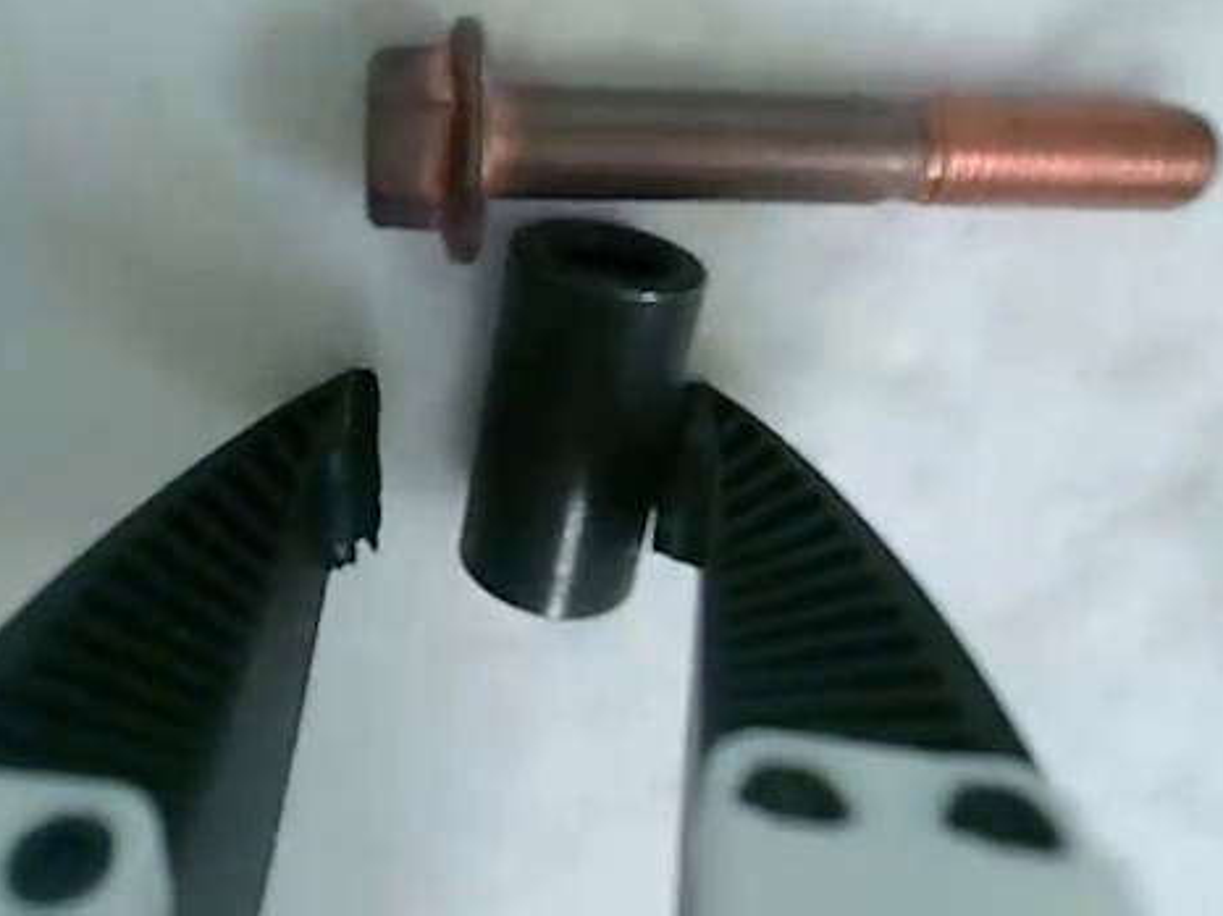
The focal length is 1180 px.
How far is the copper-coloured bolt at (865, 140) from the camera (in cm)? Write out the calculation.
Physical size ≈ 7.8 cm
Opposite edges: (366, 140), (1216, 140)
Apparent size = 1216 − 366 = 850 px
Distance from the camera = focal length × physical size ÷ apparent size = 1180 × 7.8 ÷ 850 = 10.8 cm
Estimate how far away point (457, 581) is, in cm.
13.3
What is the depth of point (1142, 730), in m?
0.138
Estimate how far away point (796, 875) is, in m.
0.070
